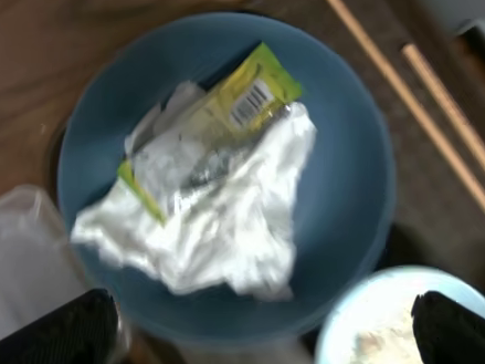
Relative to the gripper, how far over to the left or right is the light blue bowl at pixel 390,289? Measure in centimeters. It comes to 8.9 centimeters right.
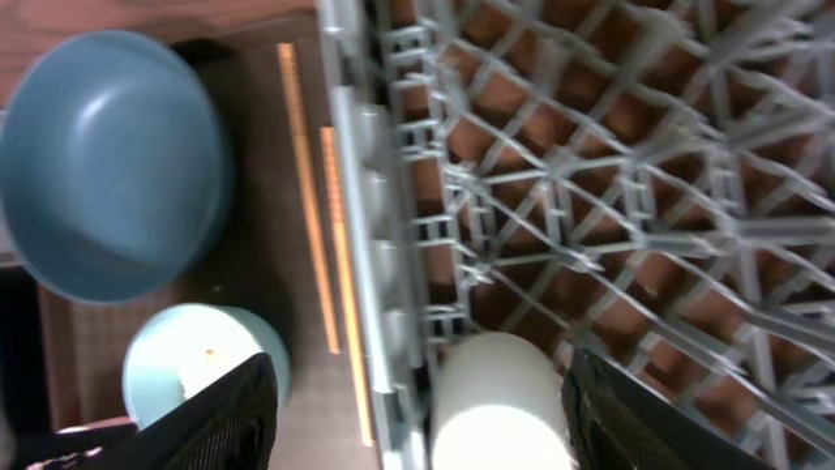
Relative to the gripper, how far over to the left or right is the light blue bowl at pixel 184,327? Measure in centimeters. It comes to 18.2 centimeters left.
